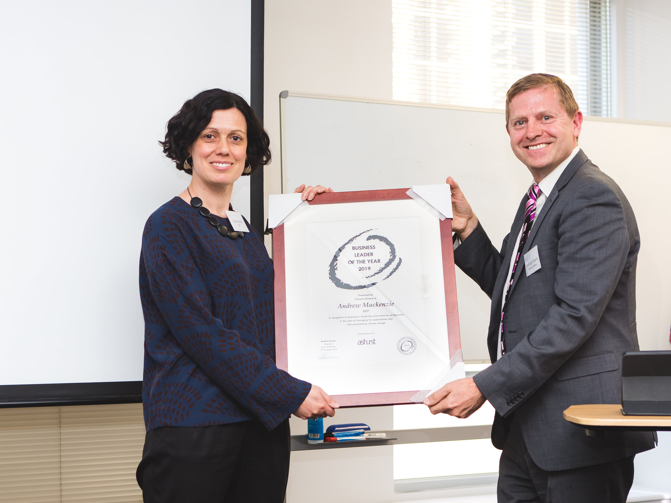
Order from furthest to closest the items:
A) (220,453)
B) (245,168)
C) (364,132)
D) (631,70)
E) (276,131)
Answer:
(631,70), (276,131), (364,132), (245,168), (220,453)

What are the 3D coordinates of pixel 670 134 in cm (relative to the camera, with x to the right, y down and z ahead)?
(197, -69, 321)

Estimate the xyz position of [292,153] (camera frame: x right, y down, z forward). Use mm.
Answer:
(-215, -484, 2641)

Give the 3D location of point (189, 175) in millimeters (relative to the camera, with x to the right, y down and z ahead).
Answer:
(-559, -289, 2025)

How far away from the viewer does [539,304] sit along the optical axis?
1.53m

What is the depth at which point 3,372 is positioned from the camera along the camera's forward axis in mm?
1767

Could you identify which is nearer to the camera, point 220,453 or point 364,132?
point 220,453

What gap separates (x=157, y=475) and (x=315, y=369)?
51 cm

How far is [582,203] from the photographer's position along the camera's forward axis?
1472 mm

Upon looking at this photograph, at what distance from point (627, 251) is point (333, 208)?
85cm

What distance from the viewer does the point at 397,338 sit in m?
1.63

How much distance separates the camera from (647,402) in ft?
3.89

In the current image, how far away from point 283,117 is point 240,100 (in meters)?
0.97

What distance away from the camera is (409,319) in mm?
1645

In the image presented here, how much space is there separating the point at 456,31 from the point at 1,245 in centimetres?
339

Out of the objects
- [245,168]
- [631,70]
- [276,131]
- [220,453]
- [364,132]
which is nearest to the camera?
[220,453]

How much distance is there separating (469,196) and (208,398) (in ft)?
6.37

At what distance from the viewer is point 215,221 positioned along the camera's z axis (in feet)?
5.13

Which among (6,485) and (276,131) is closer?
(6,485)

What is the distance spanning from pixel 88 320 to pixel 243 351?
0.74m

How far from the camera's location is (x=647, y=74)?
13.7 feet

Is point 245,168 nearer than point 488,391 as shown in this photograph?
No

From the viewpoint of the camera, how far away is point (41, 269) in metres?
1.81
